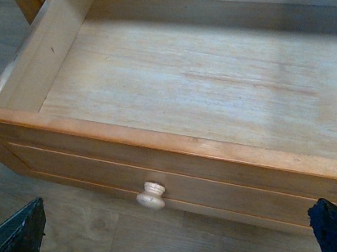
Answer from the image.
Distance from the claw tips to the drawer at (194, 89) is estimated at 11.1 inches.
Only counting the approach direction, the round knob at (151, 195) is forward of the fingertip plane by 5.4 inches.
